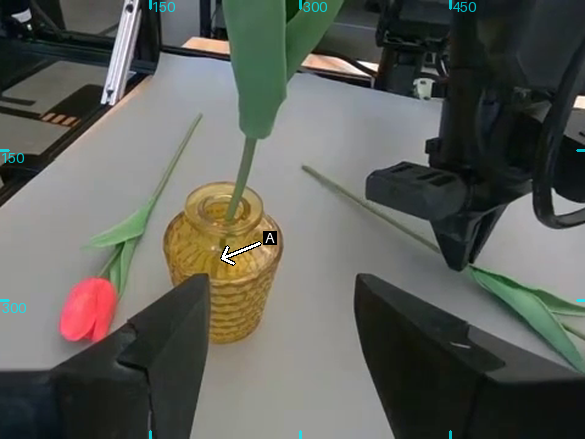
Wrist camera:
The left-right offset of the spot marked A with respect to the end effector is 1 inch left.
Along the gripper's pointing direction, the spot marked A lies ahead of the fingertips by 4 inches.
